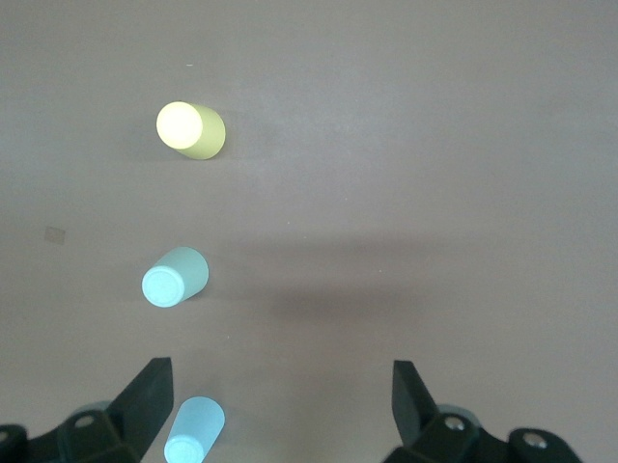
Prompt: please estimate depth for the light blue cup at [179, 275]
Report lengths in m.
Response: It's about 0.482 meters away.

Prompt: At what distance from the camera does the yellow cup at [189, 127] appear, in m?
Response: About 0.452 meters from the camera.

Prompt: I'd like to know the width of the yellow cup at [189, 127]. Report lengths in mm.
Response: It's about 62 millimeters across.

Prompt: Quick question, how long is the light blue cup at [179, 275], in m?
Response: About 0.098 meters, I think.

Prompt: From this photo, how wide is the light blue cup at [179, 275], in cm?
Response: Roughly 6.6 centimeters.

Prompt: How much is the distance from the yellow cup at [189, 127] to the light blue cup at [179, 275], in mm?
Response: The distance is about 187 millimeters.

